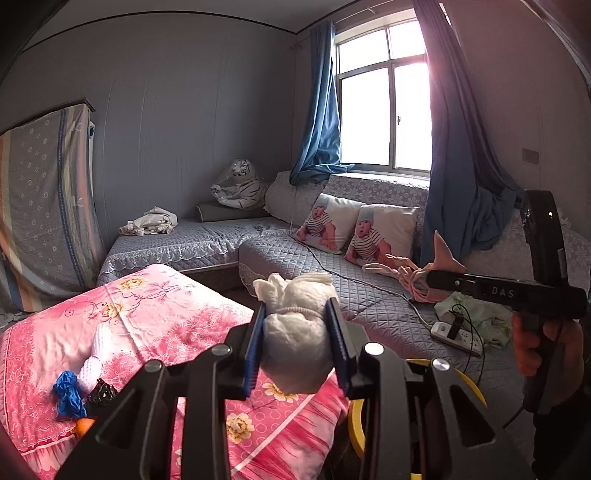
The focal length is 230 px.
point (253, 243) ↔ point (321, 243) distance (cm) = 43.1
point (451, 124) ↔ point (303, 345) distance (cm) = 139.7
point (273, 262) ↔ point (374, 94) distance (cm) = 183.6
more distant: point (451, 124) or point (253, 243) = point (253, 243)
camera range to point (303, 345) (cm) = 9.4
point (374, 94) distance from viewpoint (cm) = 168.3
